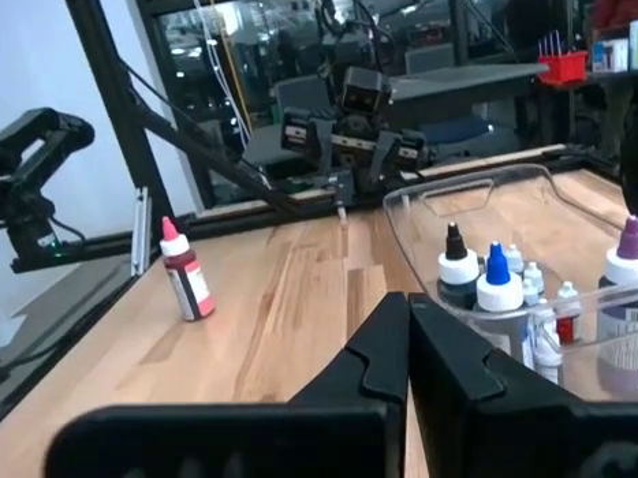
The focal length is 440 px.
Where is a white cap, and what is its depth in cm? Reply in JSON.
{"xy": [499, 298], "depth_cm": 26.8}
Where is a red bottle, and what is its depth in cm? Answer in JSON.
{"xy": [179, 257], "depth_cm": 47.9}
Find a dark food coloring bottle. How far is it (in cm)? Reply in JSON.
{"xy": [629, 354], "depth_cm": 27.0}
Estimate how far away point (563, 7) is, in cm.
290.9
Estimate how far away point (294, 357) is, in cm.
40.6
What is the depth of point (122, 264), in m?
0.731
